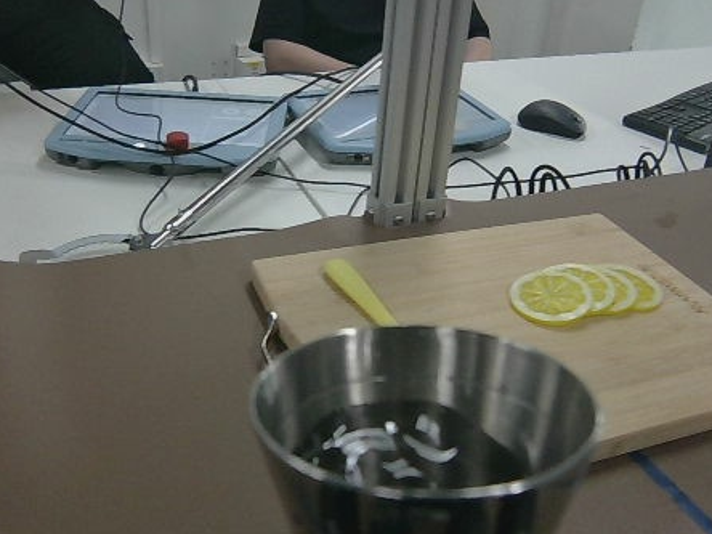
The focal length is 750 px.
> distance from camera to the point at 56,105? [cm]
Its depth is about 109.2cm.
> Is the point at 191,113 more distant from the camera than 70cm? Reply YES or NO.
YES
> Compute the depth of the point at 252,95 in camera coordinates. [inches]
It's roughly 45.9in from the lens.
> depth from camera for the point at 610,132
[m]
About 1.187m.
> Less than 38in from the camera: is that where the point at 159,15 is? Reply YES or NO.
NO
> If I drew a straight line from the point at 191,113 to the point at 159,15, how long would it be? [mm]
Approximately 1485mm.
